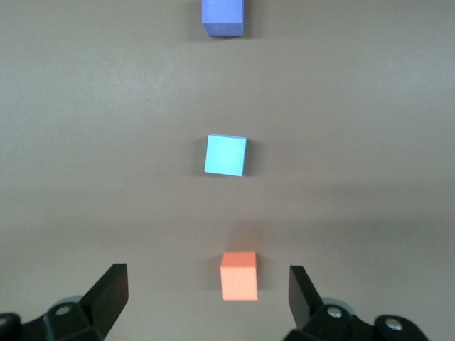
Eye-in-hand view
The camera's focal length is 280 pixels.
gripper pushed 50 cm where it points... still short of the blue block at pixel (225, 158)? no
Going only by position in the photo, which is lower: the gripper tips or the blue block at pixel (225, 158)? the gripper tips
